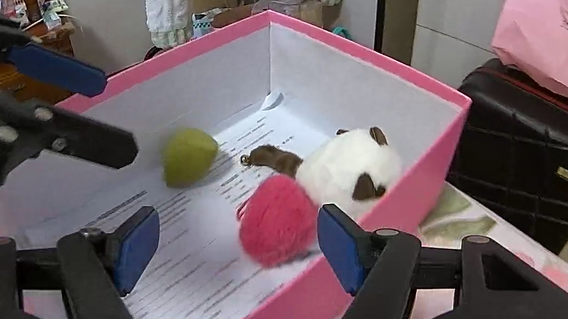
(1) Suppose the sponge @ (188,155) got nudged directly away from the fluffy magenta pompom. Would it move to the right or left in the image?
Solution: Left
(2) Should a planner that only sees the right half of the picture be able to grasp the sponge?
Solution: No
